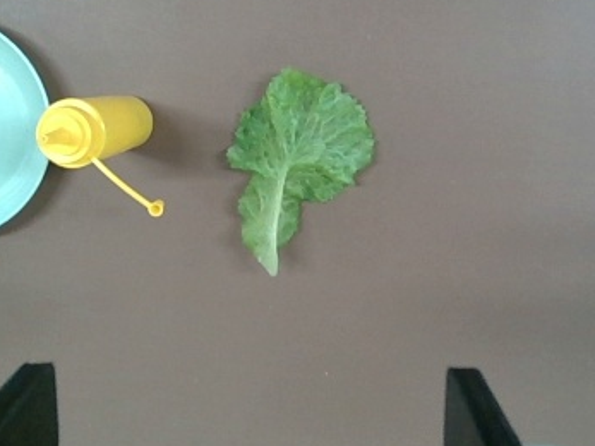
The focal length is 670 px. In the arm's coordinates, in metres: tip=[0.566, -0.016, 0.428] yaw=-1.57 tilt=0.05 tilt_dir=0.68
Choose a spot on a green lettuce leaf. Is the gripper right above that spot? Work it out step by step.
Green lettuce leaf: pixel (297, 148)
Where the gripper would land: (300, 175)
Offset right in the picture ≈ -0.003 m
Offset up in the picture ≈ 0.024 m
Picture right, in the arm's axes = (cos(yaw), sin(yaw)) = (cos(-1.57), sin(-1.57)) = (0.001, -1.000)
Picture up, in the arm's axes = (-sin(yaw), cos(yaw)) = (1.000, 0.001)
Move = offset right × picture right + offset up × picture up = -0.003 × (0.001, -1.000) + 0.024 × (1.000, 0.001) = (0.024, 0.003) m
Target = tip + move = (0.566, -0.016) + (0.024, 0.003) = (0.590, -0.013) m
Length of the move = √(0.024² + 0.003²) = 0.024 m
Lined up (within 0.02 m)? 0.024 ≥ 0.02, so no
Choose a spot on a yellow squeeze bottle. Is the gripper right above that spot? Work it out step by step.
Yellow squeeze bottle: pixel (100, 131)
Where the gripper would land: (300, 175)
Offset right in the picture ≈ -0.134 m
Offset up in the picture ≈ 0.046 m
Picture right, in the arm's axes = (cos(yaw), sin(yaw)) = (cos(-1.57), sin(-1.57)) = (0.001, -1.000)
Picture up, in the arm's axes = (-sin(yaw), cos(yaw)) = (1.000, 0.001)
Move = offset right × picture right + offset up × picture up = -0.134 × (0.001, -1.000) + 0.046 × (1.000, 0.001) = (0.046, 0.134) m
Target = tip + move = (0.566, -0.016) + (0.046, 0.134) = (0.612, 0.118) m
Length of the move = √(0.046² + 0.134²) = 0.142 m
Lined up (within 0.02 m)? 0.142 ≥ 0.02, so no
